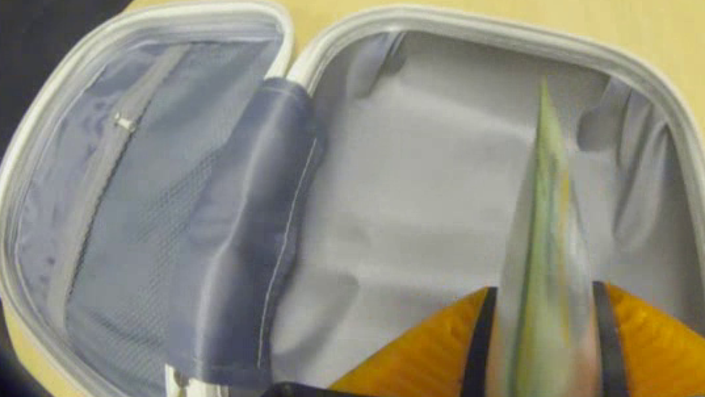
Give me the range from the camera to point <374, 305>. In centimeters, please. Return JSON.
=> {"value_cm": 24.2}
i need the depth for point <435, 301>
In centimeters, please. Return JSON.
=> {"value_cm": 23.6}
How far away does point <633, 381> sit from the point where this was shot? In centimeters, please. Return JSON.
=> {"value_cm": 7.6}
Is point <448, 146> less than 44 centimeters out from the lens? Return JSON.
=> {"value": true}
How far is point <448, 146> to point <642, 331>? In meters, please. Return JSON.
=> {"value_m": 0.203}
